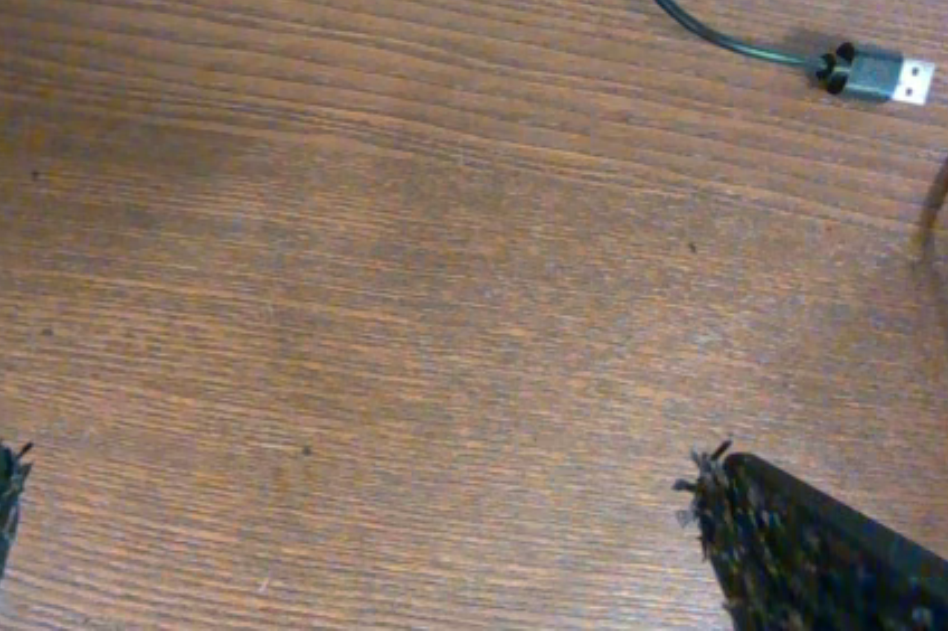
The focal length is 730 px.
Along the tool's pointing axis, how far past the tip is the plug?
A. 0.063 m
B. 0.029 m
C. 0.137 m
C.
The gripper needs to line up with the plug; what side-to-side move does that take?
A. left: 0.142 m
B. right: 0.142 m
B.
